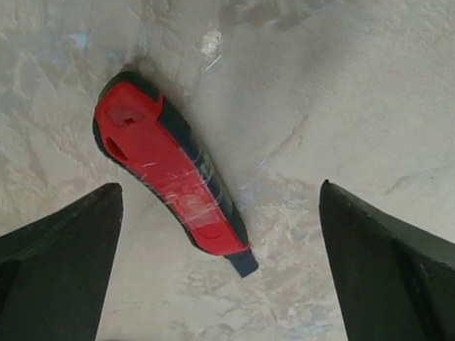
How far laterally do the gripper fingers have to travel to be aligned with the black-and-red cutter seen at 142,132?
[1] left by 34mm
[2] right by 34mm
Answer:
[1] left by 34mm
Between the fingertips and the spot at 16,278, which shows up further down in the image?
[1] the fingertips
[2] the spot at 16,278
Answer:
[2] the spot at 16,278
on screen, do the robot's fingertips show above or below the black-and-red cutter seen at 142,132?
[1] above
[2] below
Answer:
[2] below
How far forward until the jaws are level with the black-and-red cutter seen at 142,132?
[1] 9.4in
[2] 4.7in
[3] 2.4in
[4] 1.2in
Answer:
[4] 1.2in
